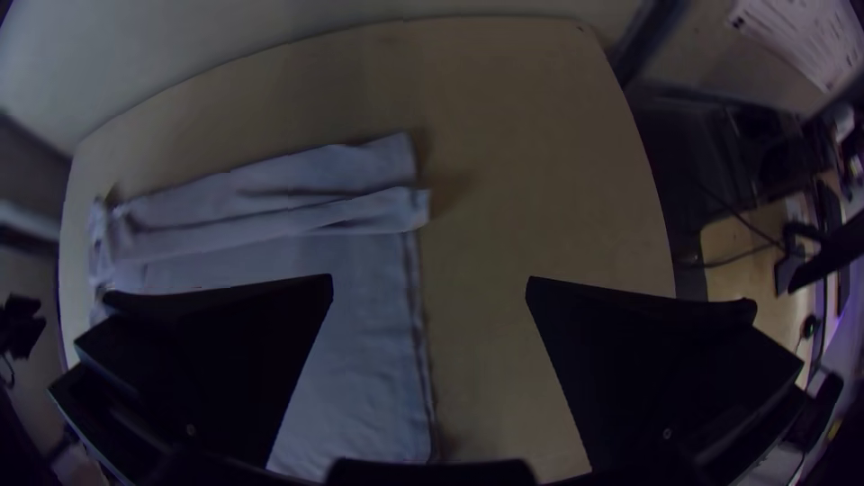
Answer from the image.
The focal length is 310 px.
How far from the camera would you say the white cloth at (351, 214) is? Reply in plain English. The white cloth at (351, 214) sits about 296 millimeters away.
